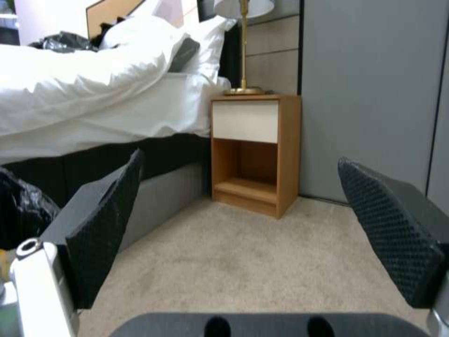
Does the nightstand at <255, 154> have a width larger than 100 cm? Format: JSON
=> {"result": false}
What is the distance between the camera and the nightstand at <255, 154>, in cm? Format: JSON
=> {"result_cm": 131.2}
